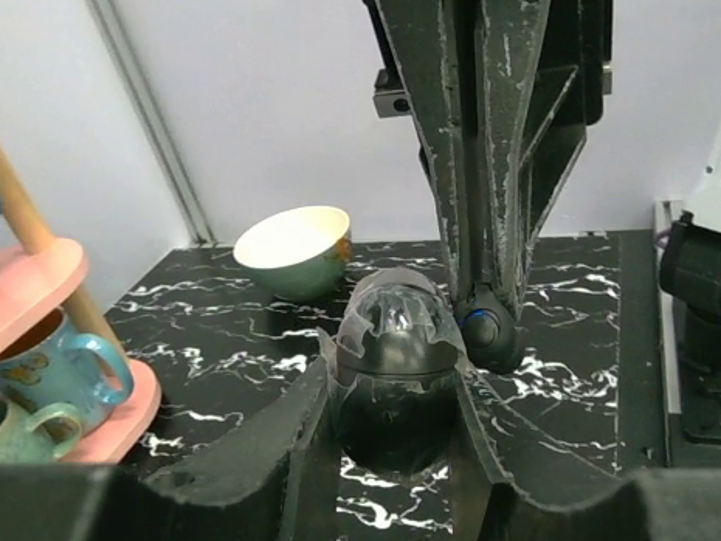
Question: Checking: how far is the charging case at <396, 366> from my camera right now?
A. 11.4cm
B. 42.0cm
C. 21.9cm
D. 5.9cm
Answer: A.

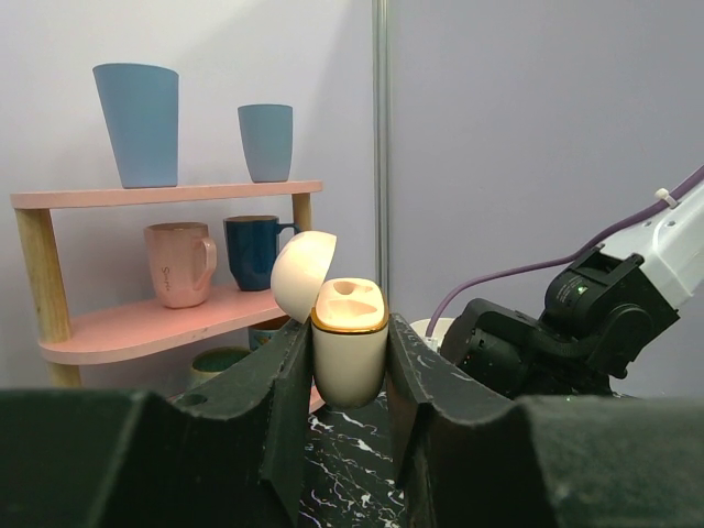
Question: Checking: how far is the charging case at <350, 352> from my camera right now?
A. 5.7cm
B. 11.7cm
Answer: B.

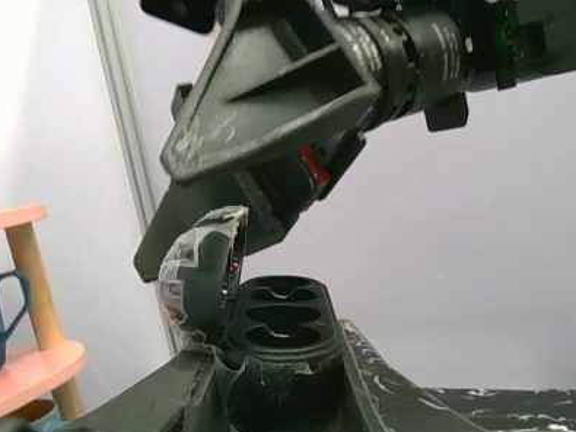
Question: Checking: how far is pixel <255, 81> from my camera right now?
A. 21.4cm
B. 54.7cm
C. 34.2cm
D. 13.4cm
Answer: A.

